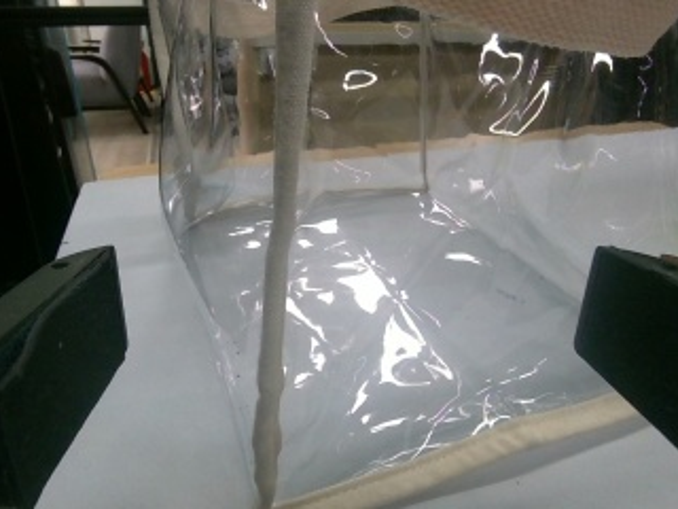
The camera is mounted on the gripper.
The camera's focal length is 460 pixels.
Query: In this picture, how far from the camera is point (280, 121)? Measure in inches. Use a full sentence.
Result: The distance between the camera and point (280, 121) comes out to 4.1 inches.
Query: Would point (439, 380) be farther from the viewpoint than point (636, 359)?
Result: Yes
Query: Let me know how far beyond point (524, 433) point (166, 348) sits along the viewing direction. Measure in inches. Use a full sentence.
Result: The depth of point (166, 348) exceeds that of point (524, 433) by 1.5 inches.
